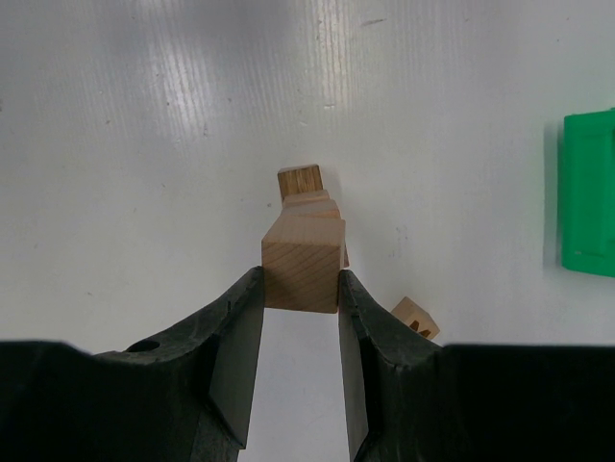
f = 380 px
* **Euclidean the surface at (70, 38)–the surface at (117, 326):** 237 mm
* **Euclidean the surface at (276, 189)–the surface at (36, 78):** 201 mm
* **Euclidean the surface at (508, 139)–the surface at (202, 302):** 292 mm
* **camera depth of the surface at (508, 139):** 302 mm
